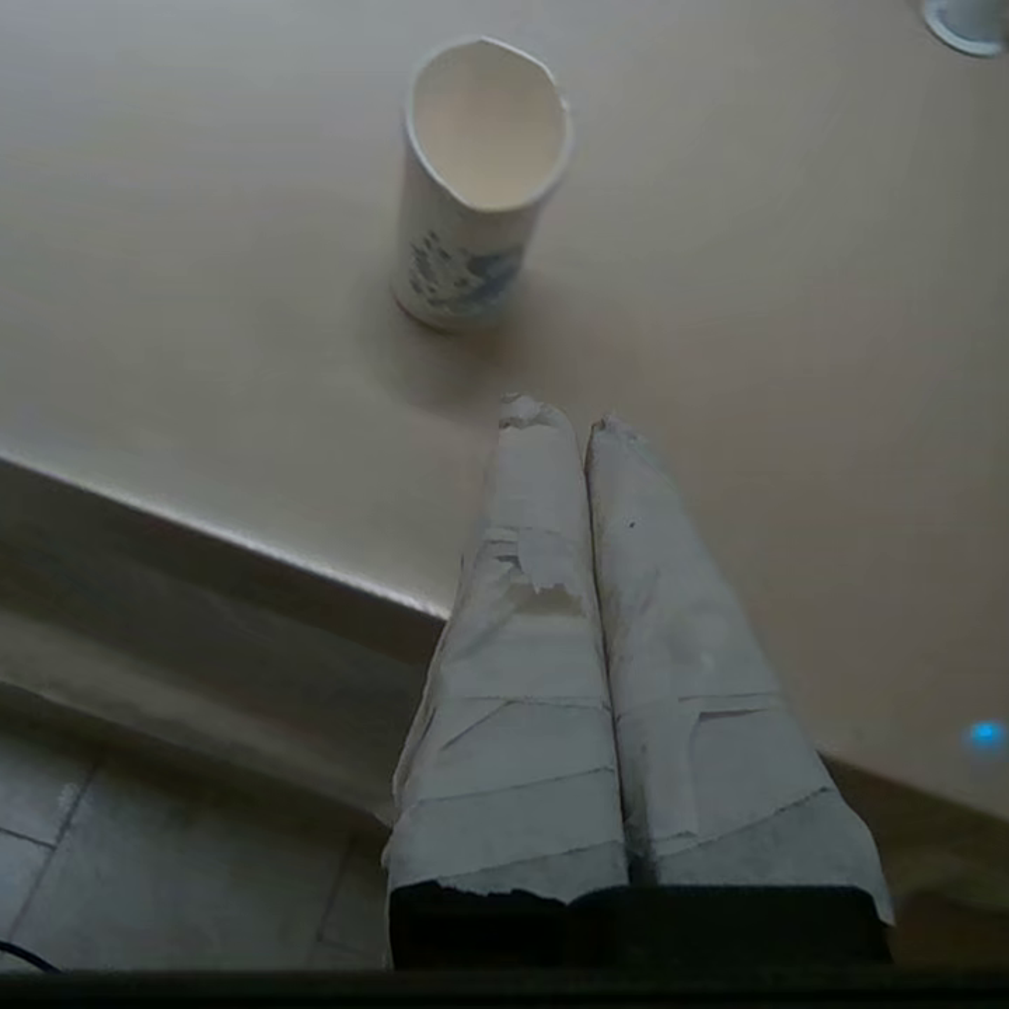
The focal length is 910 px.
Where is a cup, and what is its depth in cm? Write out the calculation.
Location: (479, 182)
Edges: (402, 179), (555, 190)
Span in pixels = √((555 - 402)² + (190 - 179)²) = 153 px
Real span ≈ 5.4 cm
Distance from the camera = focal length × real span / span in pixels = 910 × 5.4 / 153 = 32.1 cm
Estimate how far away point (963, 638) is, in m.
0.37
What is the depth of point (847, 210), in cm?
47.3
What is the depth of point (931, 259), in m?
0.47
